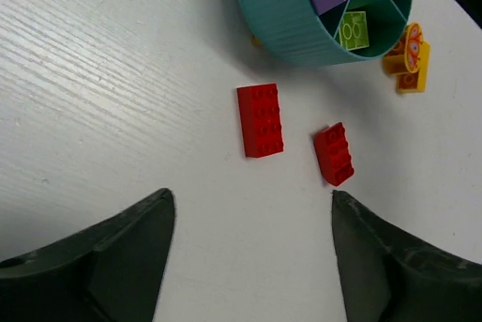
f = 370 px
Operator: Suppose the small green brick at column 353, row 25 gets flicked horizontally so it leaves the picture as soon as possible. Does it go left or right?
Options: left | right
Robot: right
Operator: To come at the small green brick at column 353, row 25 from its side facing the gripper, should you approach it from its right or left, in the camera's view?
Options: right | left
Robot: left
